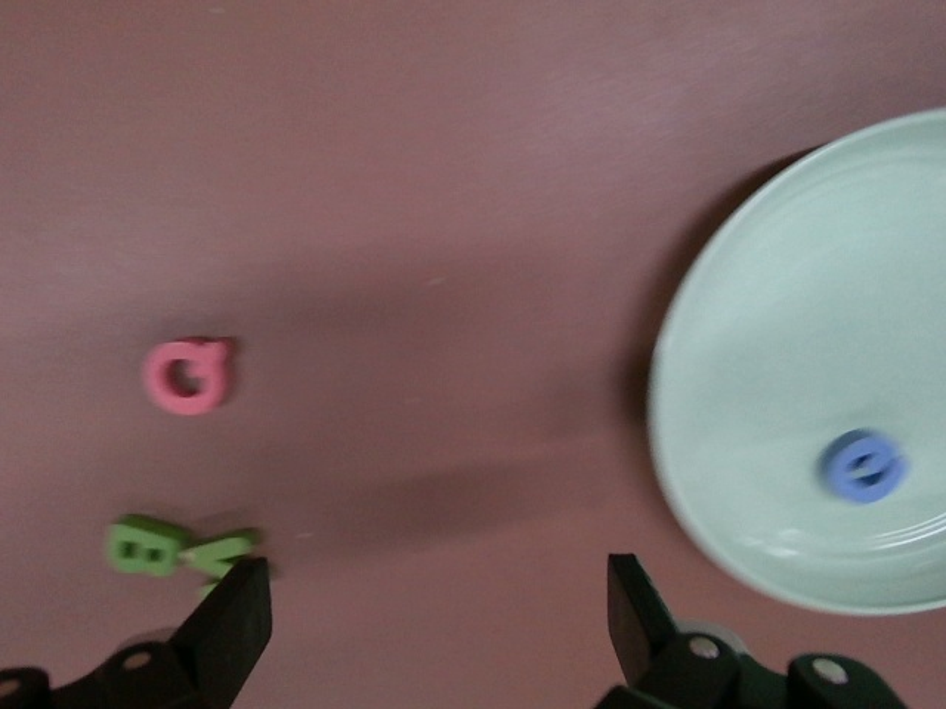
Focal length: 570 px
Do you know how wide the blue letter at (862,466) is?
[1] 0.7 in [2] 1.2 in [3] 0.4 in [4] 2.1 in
2
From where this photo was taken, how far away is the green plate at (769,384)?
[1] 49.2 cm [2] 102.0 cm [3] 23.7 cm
3
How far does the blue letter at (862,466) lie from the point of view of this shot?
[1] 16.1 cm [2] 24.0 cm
2
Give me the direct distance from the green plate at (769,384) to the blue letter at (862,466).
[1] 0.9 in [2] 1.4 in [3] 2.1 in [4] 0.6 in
3
